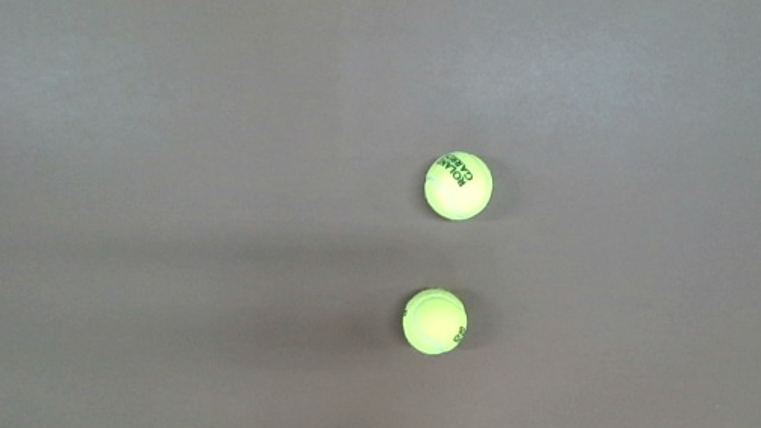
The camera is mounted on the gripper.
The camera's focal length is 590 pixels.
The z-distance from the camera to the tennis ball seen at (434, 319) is 0.590 m.
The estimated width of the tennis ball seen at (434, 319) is 0.063 m.
